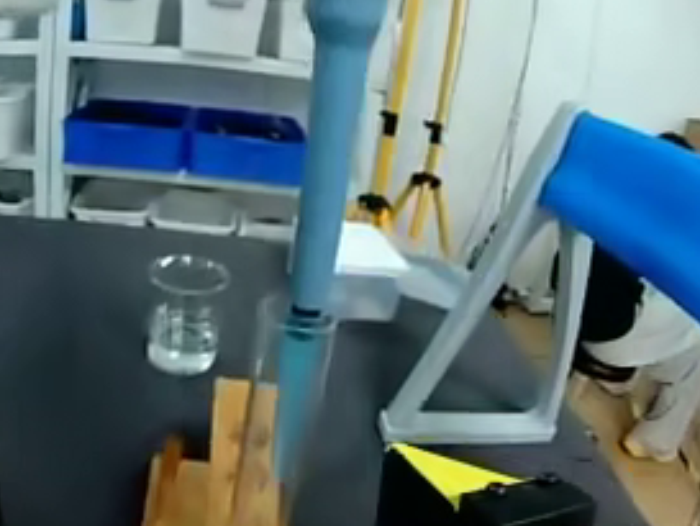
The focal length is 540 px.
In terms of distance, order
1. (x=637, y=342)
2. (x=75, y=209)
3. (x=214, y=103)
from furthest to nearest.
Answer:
(x=214, y=103) > (x=75, y=209) > (x=637, y=342)

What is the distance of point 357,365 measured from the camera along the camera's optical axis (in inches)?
19.69

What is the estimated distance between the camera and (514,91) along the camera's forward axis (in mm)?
2485

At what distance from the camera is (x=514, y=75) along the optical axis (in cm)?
245.4

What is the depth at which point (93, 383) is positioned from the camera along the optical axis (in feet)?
1.26

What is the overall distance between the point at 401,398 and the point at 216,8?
149.0cm

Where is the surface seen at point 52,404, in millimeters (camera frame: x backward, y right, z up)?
(-348, -216, -108)

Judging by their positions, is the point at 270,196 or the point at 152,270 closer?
the point at 152,270

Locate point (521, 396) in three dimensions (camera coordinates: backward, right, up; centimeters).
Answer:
(-50.6, 17.5, -12.7)

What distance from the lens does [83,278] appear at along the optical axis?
531 mm

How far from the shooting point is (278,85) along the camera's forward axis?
2270mm

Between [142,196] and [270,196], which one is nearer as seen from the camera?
[142,196]

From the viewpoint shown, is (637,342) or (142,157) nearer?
(637,342)

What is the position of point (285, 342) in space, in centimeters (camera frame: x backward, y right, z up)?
(-13.8, -1.6, -2.0)

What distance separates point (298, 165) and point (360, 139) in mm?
562

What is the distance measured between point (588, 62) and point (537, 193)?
2669mm

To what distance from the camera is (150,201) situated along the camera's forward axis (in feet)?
6.62

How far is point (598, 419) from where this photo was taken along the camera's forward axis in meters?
1.92

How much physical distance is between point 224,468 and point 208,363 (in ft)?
0.70

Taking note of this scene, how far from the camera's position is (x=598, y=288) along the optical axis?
1495mm

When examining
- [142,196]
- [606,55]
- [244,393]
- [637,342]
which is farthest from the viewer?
[606,55]

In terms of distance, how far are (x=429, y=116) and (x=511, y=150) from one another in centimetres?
49.7

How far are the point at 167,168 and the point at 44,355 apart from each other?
141.8 centimetres
